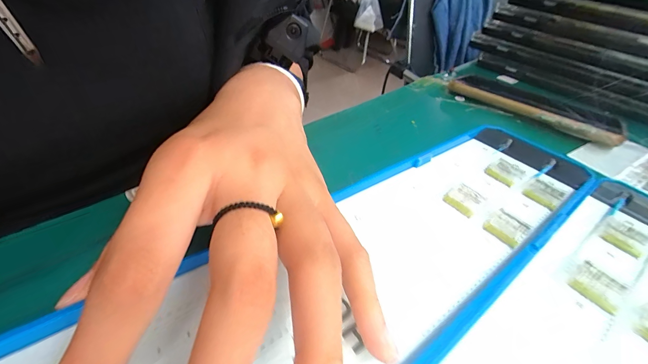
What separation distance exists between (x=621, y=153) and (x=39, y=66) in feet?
1.47

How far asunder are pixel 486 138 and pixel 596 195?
0.08 metres

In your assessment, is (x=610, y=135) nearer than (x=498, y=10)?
Yes

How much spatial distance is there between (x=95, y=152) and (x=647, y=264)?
1.042 ft

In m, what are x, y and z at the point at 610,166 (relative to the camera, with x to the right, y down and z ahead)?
(0.269, -0.014, 0.288)

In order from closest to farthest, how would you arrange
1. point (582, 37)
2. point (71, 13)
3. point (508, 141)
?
point (71, 13), point (508, 141), point (582, 37)

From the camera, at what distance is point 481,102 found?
341 millimetres

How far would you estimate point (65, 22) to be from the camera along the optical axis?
0.14 meters

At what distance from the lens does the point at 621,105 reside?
40.4 centimetres

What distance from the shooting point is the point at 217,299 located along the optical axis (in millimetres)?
76

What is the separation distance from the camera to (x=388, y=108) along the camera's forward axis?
43.9 cm

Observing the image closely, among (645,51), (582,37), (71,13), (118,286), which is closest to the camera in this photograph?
(118,286)

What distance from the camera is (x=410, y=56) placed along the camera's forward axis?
74.1cm

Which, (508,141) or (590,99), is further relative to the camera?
(590,99)

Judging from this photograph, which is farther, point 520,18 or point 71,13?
point 520,18

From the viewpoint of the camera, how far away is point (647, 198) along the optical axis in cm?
20.8

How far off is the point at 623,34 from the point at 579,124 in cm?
20.3

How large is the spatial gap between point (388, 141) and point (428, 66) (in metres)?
0.42

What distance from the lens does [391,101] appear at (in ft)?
1.43

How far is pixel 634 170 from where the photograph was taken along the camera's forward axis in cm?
27.6

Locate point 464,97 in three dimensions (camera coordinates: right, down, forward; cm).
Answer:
(15.8, -9.5, 34.4)

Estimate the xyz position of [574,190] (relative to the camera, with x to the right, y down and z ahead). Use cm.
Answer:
(17.7, 0.6, 21.6)

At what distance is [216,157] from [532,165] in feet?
0.77
